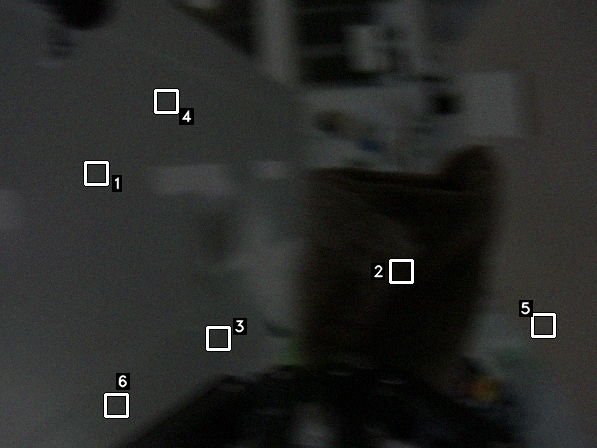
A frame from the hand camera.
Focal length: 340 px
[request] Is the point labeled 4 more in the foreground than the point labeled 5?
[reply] no
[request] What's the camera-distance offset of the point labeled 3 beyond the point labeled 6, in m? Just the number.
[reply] 1.32
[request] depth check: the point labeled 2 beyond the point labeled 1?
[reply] no
